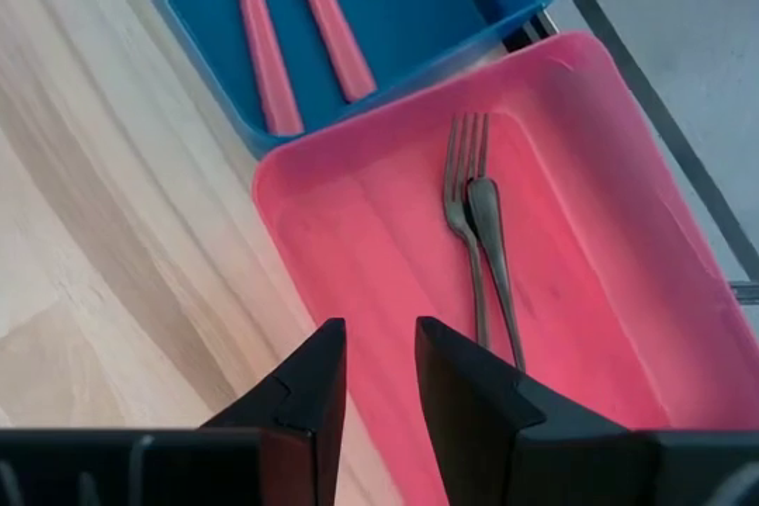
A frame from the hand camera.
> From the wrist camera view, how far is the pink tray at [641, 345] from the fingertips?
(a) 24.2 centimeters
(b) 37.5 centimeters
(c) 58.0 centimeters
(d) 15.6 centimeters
(a)
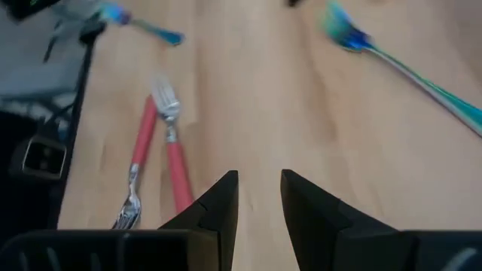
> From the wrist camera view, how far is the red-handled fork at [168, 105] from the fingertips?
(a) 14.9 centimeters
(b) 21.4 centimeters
(b)
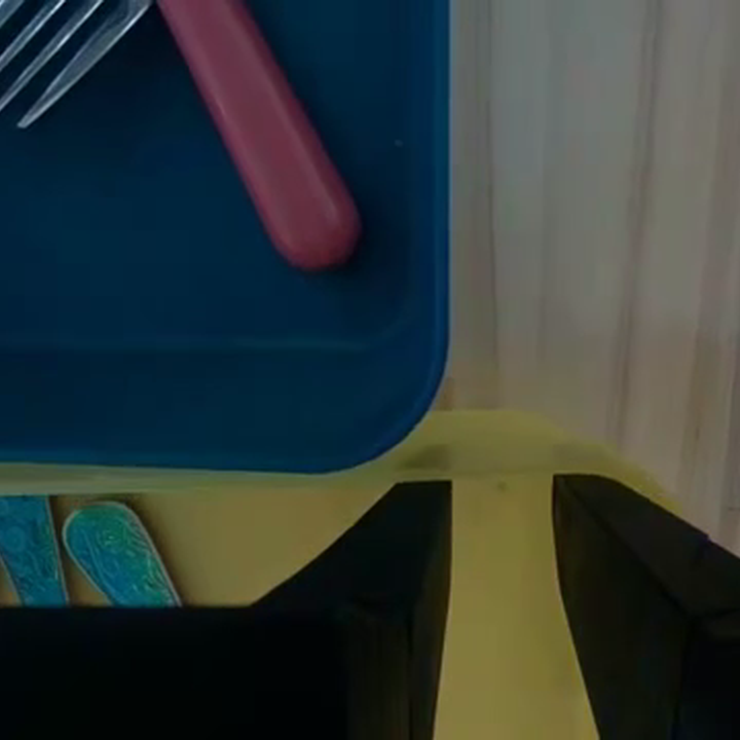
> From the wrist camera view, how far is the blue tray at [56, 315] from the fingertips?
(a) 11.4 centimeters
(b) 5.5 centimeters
(a)
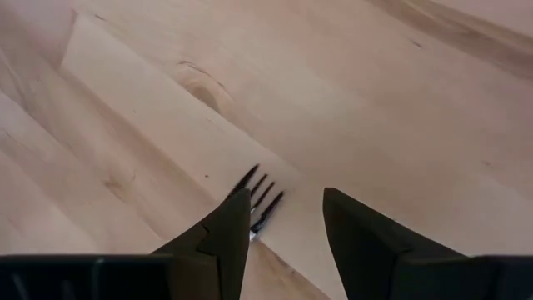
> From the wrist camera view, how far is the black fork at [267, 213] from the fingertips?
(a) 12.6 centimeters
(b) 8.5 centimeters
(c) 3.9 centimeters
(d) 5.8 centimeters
(c)
